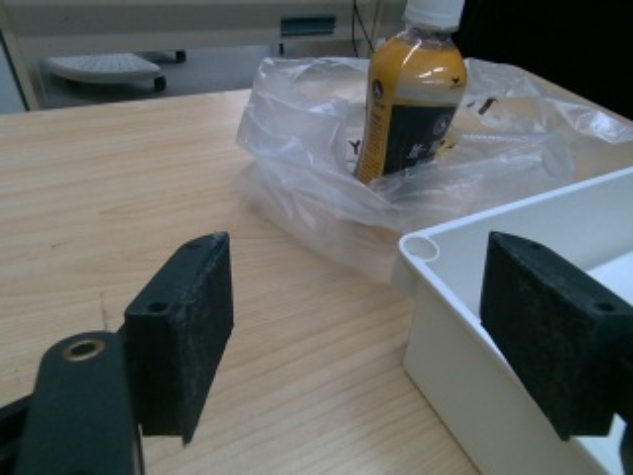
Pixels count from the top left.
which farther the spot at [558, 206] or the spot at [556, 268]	the spot at [558, 206]
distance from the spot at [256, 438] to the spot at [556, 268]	17.0 cm
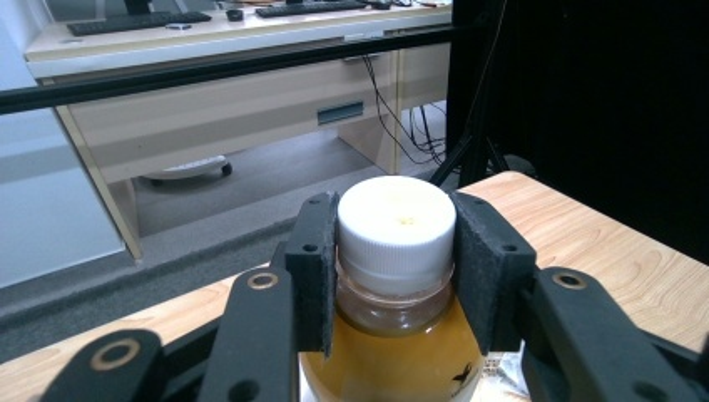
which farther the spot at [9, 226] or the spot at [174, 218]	the spot at [174, 218]
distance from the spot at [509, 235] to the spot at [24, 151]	136.1 cm
